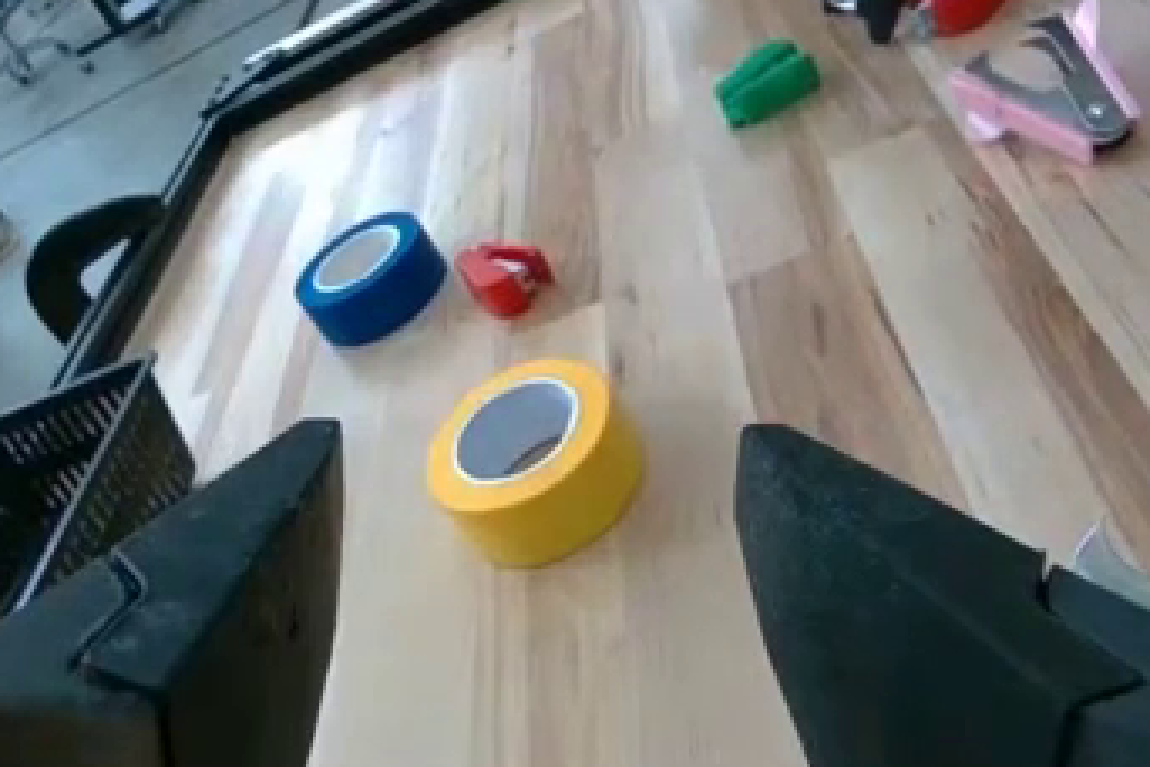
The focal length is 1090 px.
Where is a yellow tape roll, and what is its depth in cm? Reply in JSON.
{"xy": [532, 462], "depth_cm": 31.8}
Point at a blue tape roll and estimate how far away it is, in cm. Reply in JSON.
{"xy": [374, 274], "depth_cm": 44.7}
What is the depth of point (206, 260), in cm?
62.1
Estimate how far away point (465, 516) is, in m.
0.310
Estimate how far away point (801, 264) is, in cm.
35.6
